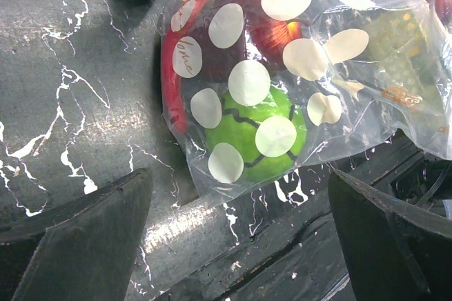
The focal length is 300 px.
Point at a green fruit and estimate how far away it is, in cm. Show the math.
Location: (235, 130)
Edge pixels: (222, 99), (293, 164)
Span in pixels = sqrt((293 - 222)^2 + (164 - 99)^2) = 96 px
True span ≈ 7.0 cm
Distance from the camera = focal length * true span / span in pixels = 300 * 7.0 / 96 = 21.9 cm
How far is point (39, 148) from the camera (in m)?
0.19
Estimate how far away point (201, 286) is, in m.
0.24
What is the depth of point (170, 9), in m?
0.26
